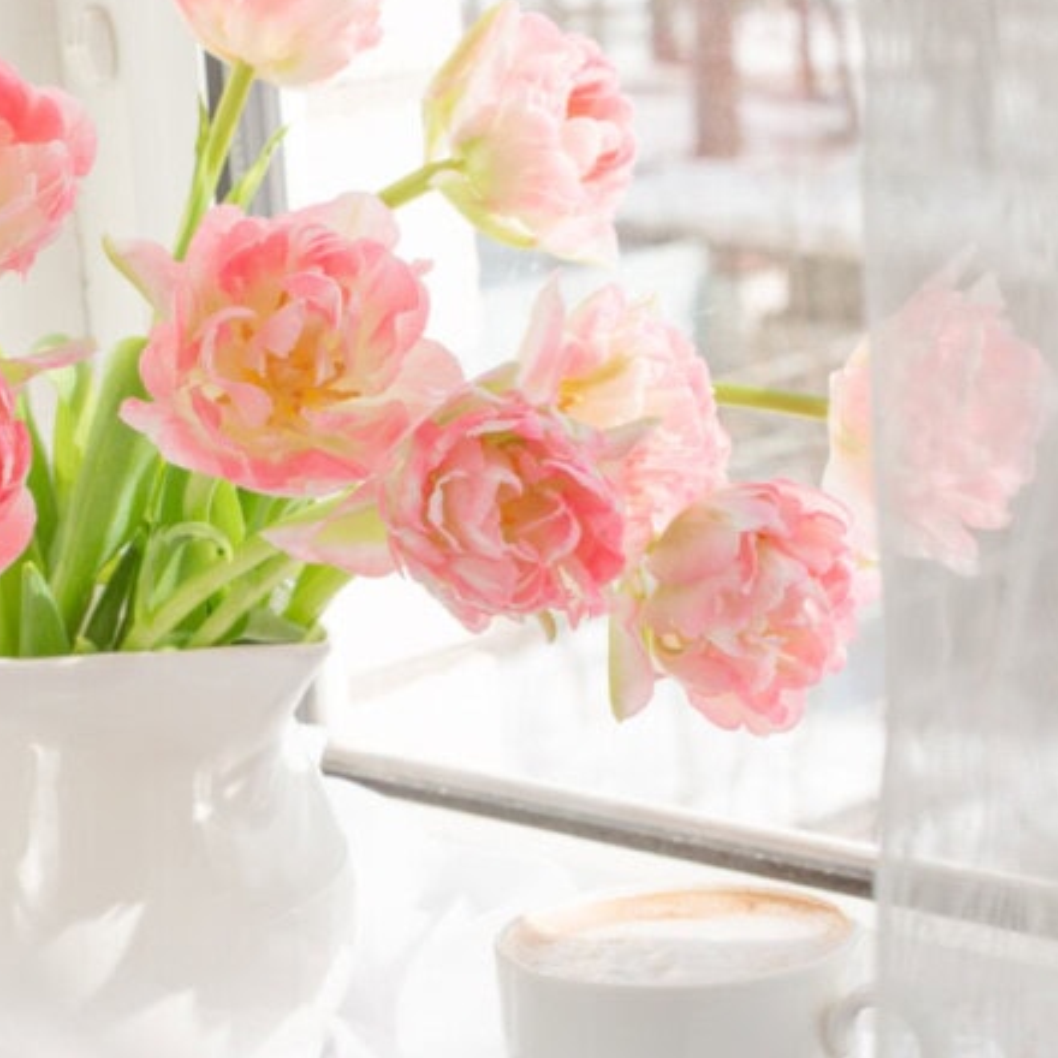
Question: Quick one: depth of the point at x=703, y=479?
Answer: 949 millimeters

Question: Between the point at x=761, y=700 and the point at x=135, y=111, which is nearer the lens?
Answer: the point at x=761, y=700

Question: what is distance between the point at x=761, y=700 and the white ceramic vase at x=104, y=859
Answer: 188 millimeters

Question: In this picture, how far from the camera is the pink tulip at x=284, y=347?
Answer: 913 millimeters

